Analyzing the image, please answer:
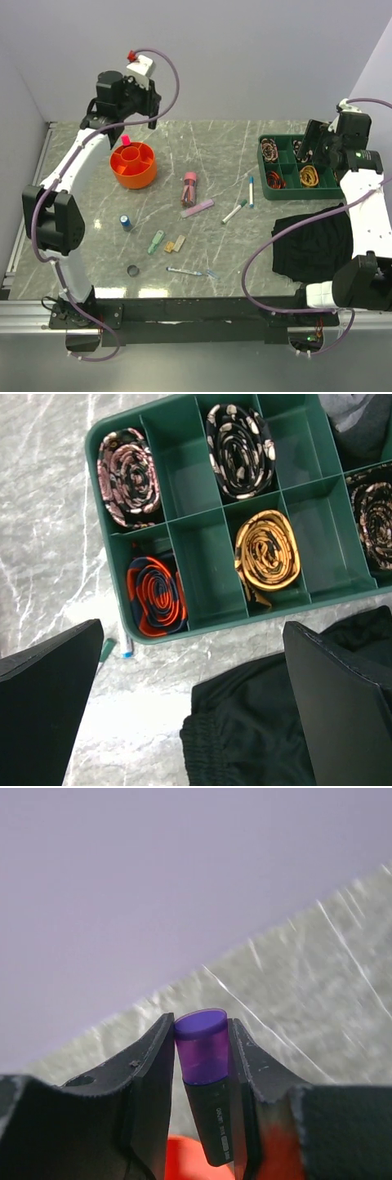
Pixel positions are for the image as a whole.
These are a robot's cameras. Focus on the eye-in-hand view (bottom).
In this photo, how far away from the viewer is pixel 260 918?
0.51 meters

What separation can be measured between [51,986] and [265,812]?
0.32 m

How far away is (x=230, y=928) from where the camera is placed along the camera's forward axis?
0.49 m

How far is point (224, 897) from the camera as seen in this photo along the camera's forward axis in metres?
0.43

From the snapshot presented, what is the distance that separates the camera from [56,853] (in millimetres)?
278

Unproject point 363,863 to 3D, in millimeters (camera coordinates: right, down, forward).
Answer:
(298, -215, 549)

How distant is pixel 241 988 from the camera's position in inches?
19.38

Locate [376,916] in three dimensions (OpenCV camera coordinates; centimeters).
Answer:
(31.2, -11.7, 53.2)

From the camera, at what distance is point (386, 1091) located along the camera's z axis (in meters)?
0.03

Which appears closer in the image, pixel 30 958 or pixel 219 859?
pixel 30 958

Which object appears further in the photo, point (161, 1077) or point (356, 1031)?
point (356, 1031)

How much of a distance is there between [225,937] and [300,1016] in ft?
0.54

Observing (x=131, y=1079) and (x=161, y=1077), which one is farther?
(x=161, y=1077)

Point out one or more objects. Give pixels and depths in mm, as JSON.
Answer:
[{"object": "purple-capped marker", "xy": [214, 1115], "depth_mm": 142}]

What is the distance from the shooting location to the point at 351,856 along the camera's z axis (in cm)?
51.6

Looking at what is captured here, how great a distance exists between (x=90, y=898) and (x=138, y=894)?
0.172 ft

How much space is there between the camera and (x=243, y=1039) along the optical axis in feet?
0.36
